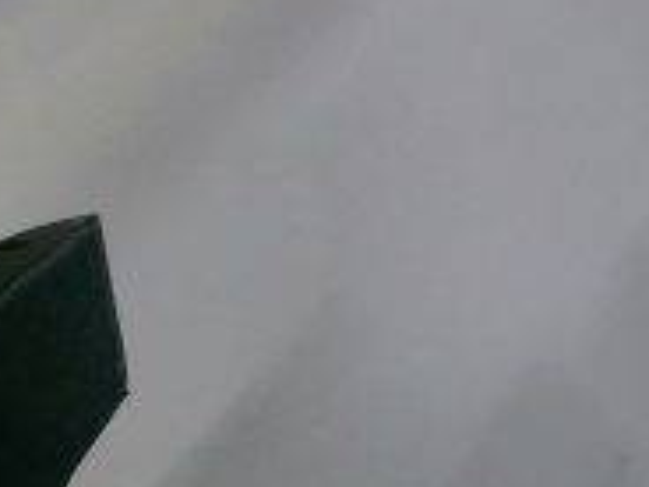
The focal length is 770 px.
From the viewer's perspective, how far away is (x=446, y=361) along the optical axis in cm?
12.7

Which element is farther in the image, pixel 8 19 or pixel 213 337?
pixel 8 19

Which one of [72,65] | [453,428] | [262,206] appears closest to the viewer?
[453,428]

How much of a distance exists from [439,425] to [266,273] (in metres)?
0.041

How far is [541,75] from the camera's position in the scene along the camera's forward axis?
0.154 m

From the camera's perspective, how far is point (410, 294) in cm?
13.3

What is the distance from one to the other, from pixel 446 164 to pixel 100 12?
0.277 ft

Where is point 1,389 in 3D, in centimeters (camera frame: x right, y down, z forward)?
(-3.1, 1.4, 7.8)

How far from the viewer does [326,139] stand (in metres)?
0.152

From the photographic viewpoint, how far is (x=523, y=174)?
0.469ft

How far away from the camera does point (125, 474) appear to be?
0.407ft

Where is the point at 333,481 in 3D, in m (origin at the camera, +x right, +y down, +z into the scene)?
(0.002, 0.037, 0.119)

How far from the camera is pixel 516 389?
123 mm

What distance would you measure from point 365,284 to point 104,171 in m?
0.057

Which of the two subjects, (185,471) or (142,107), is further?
(142,107)

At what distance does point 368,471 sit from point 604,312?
1.91 inches

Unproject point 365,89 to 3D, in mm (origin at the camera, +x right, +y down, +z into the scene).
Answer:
(9, -31, 156)

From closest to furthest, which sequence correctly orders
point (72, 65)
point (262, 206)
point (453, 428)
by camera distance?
point (453, 428), point (262, 206), point (72, 65)

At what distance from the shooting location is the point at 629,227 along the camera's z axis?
0.135 meters

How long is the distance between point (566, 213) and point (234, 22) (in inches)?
3.23

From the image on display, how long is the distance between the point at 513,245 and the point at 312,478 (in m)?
0.054

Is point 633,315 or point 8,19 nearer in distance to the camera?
point 633,315

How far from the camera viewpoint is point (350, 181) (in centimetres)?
14.6
